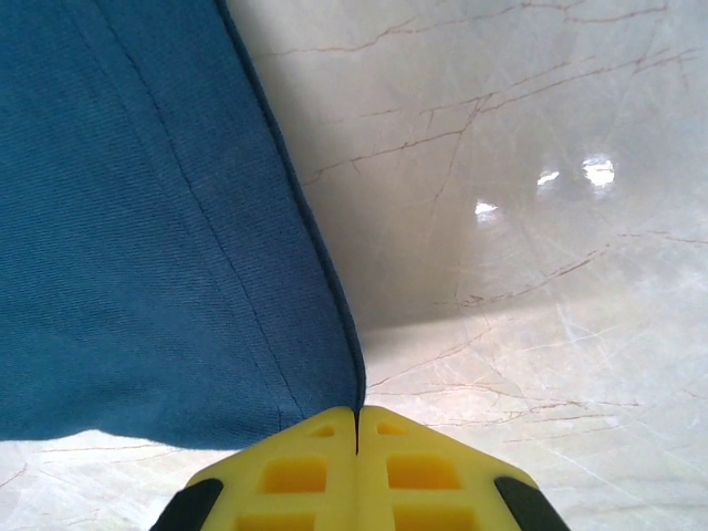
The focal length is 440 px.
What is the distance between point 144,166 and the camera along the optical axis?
0.293ft

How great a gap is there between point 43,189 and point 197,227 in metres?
0.04

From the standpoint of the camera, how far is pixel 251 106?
0.08 metres

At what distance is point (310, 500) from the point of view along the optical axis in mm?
58

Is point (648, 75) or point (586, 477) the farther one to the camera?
point (586, 477)

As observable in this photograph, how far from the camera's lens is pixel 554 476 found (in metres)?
0.13

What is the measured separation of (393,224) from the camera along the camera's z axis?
9.1cm

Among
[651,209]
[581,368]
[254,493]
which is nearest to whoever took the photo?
[254,493]

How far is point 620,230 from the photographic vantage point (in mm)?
84

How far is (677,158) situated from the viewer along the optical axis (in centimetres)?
7.5

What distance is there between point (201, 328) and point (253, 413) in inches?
1.20

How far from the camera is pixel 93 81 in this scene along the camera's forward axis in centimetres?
8.2

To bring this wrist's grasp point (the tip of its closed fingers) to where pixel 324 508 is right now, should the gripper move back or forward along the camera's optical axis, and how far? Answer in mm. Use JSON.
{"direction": "back", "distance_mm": 36}

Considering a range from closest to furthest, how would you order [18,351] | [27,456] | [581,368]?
1. [581,368]
2. [18,351]
3. [27,456]

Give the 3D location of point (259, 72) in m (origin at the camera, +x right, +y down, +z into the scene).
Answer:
(-0.016, -0.035, 0.077)

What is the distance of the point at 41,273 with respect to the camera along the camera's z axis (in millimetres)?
110

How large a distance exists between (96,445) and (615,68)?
0.637 feet

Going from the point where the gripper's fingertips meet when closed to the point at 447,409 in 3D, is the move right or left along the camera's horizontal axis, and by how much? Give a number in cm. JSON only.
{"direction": "right", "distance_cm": 2.6}

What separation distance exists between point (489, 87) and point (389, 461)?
64mm

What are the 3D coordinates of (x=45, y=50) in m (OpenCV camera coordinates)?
(-0.057, -0.041, 0.081)

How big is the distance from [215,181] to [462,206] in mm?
51

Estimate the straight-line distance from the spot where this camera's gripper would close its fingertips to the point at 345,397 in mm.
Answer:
17

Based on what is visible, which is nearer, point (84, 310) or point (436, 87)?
point (436, 87)

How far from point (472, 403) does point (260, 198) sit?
7.9 cm

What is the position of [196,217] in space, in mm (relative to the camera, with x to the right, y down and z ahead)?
(-33, -11, 94)

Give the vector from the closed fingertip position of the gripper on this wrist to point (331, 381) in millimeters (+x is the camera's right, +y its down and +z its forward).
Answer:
(-6, -6, 18)

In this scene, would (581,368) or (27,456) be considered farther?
(27,456)
